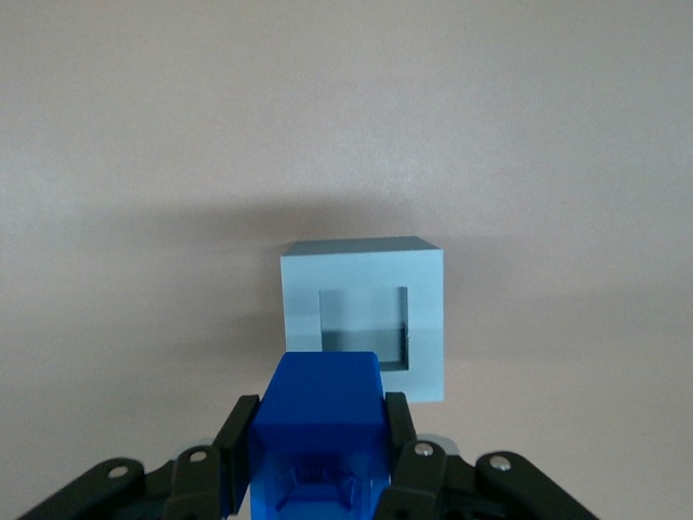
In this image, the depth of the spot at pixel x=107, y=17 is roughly 28.4 cm.
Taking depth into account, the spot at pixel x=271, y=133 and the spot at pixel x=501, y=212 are 17.8 cm apart.
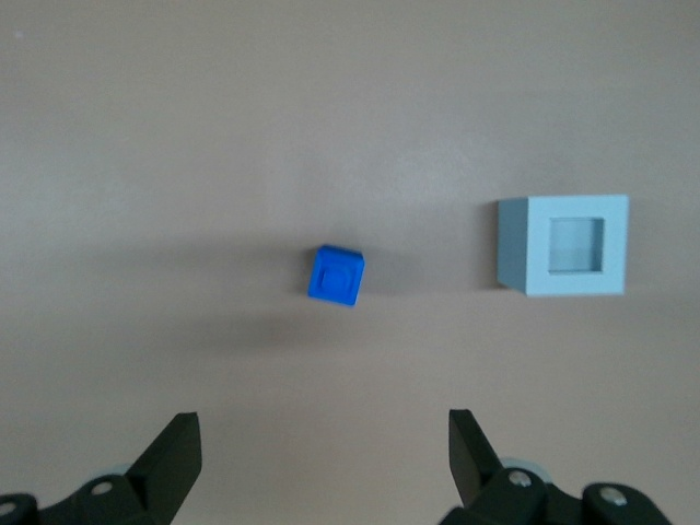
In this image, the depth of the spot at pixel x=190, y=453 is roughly 12.9 cm.
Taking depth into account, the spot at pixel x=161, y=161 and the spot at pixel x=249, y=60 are 14.1 cm apart.
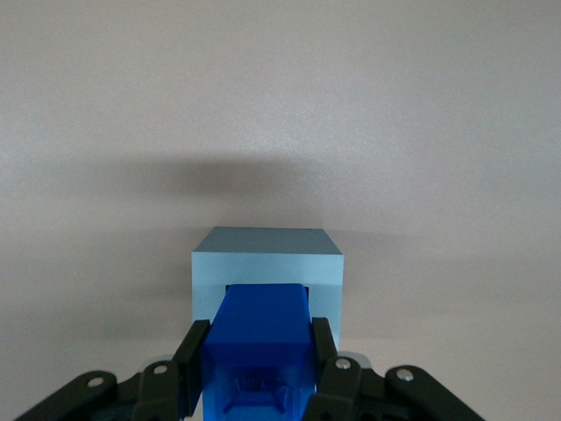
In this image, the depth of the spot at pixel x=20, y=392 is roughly 28.7 cm.
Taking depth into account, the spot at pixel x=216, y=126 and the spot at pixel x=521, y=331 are 31.8 cm apart.
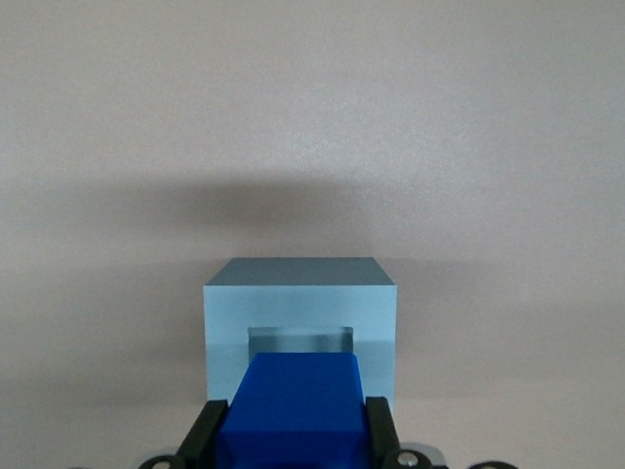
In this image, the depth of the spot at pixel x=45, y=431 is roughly 30.1 cm.
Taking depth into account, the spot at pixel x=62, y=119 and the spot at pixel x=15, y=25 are 5.8 cm apart.
